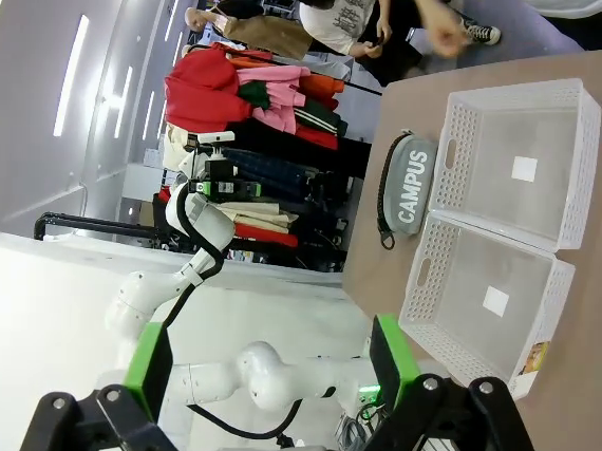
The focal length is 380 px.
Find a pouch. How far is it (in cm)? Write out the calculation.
Position in the image: (411, 184)
Opposite edges: (392, 248), (415, 134)
Size in pixels = √((415 - 392)² + (248 - 134)²) = 116 px
Actual size ≈ 23.7 cm
Distance from the camera = focal length × actual size / size in pixels = 380 × 23.7 / 116 = 77.6 cm
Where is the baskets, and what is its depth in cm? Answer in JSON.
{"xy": [422, 286], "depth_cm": 62.9}
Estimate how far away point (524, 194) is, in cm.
48.4
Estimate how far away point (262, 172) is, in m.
1.958
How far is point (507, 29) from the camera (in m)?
1.472
